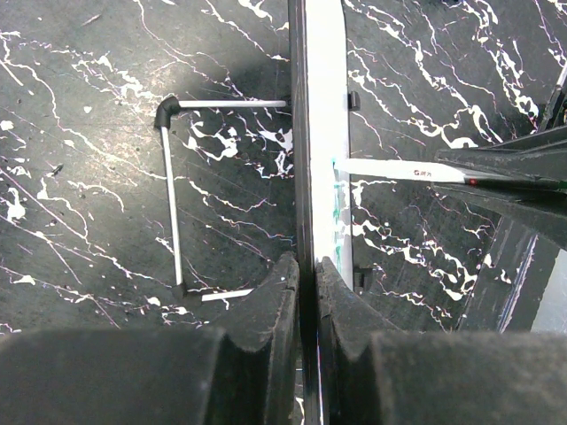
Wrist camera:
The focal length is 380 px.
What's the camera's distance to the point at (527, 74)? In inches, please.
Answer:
17.8 inches
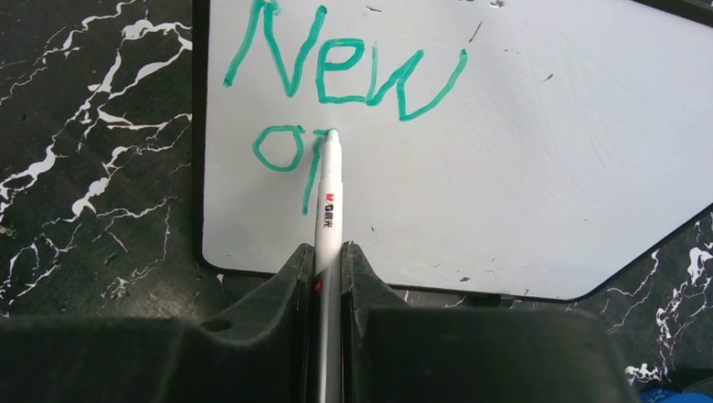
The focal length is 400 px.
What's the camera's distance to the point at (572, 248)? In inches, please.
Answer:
10.3 inches
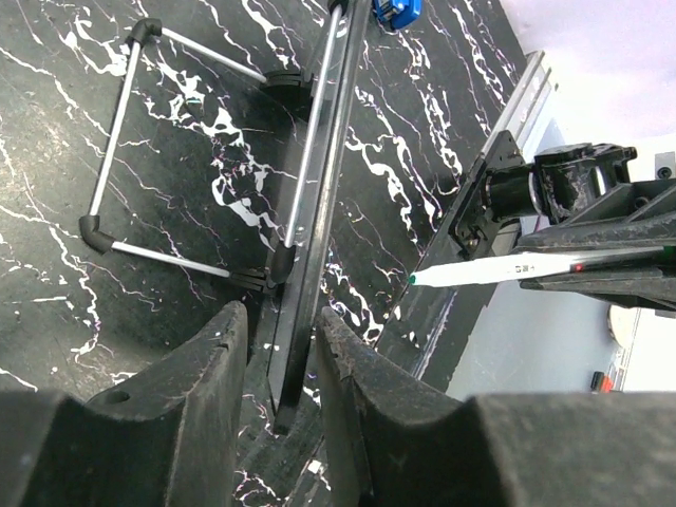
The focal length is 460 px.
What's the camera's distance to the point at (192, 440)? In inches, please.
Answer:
2.5 inches
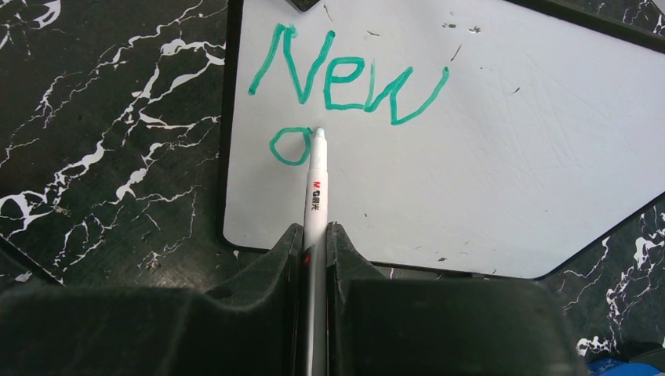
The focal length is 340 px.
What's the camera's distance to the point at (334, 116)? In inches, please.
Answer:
7.0 inches
